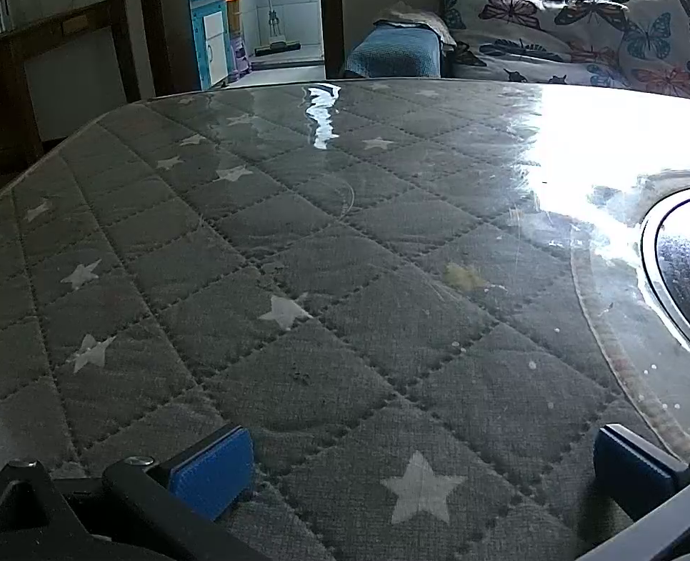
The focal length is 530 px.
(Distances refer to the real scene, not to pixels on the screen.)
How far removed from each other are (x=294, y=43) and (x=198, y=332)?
423.9 cm

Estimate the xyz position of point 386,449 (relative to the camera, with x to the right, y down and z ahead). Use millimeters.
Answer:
(12, 53, 160)

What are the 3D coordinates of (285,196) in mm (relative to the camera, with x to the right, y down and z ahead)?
(-36, -49, 311)

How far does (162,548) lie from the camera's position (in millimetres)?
76

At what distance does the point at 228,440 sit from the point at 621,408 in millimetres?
127

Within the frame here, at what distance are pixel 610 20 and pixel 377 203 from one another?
1604 mm

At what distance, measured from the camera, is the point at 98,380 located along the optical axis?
0.653 ft

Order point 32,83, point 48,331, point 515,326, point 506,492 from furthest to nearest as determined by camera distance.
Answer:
1. point 32,83
2. point 48,331
3. point 515,326
4. point 506,492

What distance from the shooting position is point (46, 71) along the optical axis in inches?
81.42

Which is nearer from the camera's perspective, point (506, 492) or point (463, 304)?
point (506, 492)

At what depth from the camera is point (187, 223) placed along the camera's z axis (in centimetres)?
29.7

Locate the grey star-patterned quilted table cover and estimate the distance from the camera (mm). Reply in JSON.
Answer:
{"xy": [278, 257], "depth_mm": 256}

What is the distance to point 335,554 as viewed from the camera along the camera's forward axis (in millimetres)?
132

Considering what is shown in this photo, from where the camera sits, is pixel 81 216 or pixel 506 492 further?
pixel 81 216

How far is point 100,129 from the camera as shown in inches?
19.59

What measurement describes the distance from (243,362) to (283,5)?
4334 mm

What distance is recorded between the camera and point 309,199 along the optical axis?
30.4 cm

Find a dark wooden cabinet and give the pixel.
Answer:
(2,103)

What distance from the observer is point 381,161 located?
13.35 inches
